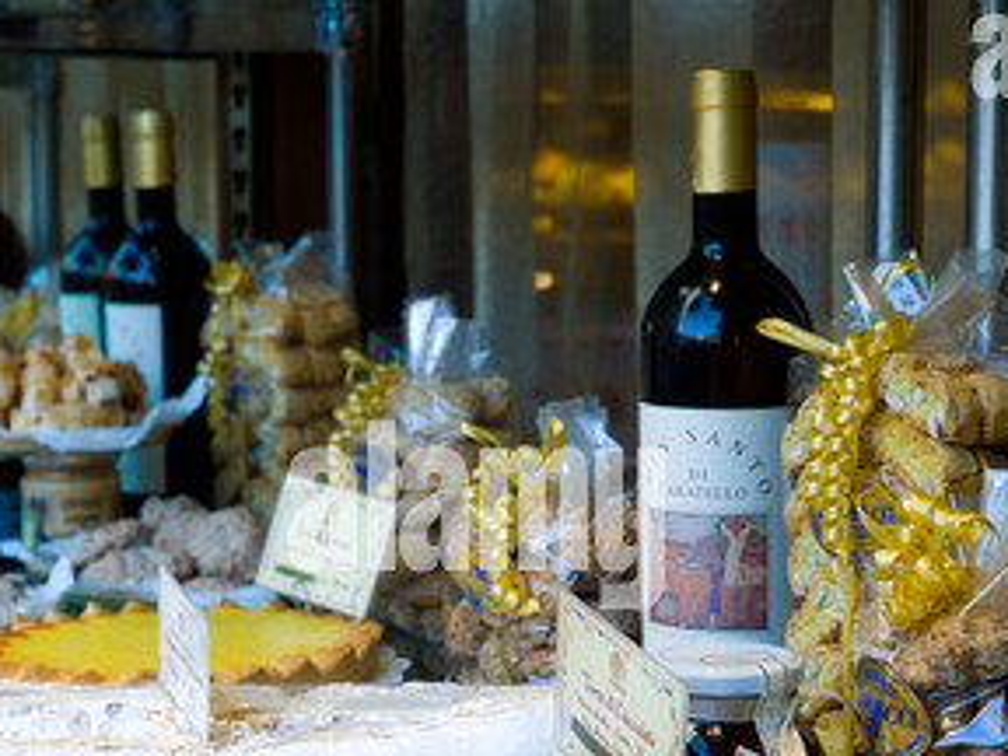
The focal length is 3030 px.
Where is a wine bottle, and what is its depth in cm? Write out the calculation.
Location: (715, 400)
Endpoints: (708, 638), (722, 71)
Size in pixels = √((722 − 708)² + (638 − 71)²) = 567 px
Real size ≈ 27.9 cm
Depth = focal length × real size / size in pixels = 3030 × 27.9 / 567 = 149.1 cm
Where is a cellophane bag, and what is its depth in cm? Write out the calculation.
Location: (911, 449)
Endpoints: (806, 729), (988, 253)
Size in pixels = √((988 − 806)² + (729 − 253)²) = 510 px
Real size ≈ 23.7 cm
Depth = focal length × real size / size in pixels = 3030 × 23.7 / 510 = 140.8 cm
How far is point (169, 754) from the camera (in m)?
1.505
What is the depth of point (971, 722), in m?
1.285
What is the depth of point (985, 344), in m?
1.424
